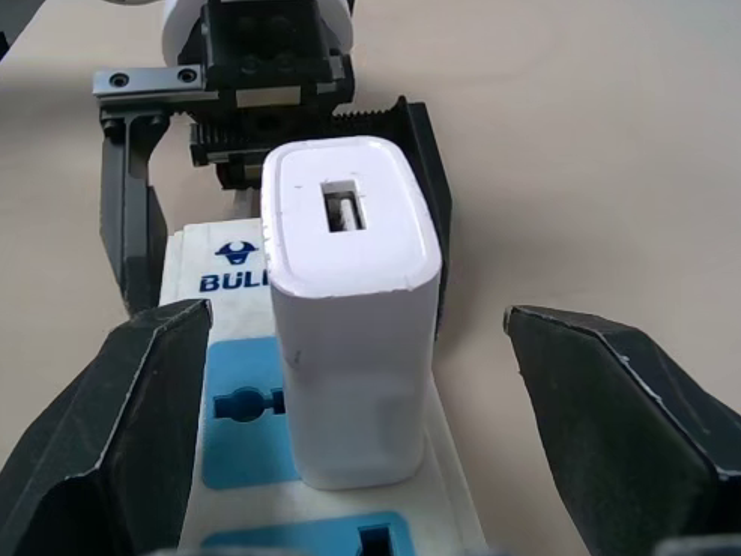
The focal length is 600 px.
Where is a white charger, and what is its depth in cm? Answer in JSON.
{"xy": [352, 311], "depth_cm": 8.3}
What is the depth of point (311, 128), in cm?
18.4
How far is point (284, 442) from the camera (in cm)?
10.9
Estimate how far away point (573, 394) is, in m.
0.08
